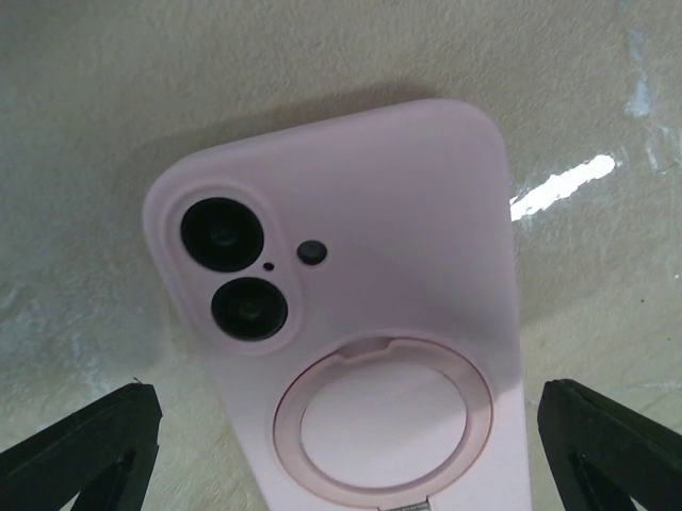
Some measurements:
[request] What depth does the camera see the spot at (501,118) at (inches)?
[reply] around 3.6 inches
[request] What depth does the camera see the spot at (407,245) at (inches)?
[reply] around 3.5 inches
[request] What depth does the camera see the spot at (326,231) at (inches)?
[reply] around 3.4 inches
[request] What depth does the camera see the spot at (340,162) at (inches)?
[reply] around 3.3 inches
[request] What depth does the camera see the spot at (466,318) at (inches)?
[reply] around 3.9 inches
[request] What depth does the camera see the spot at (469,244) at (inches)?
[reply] around 3.6 inches
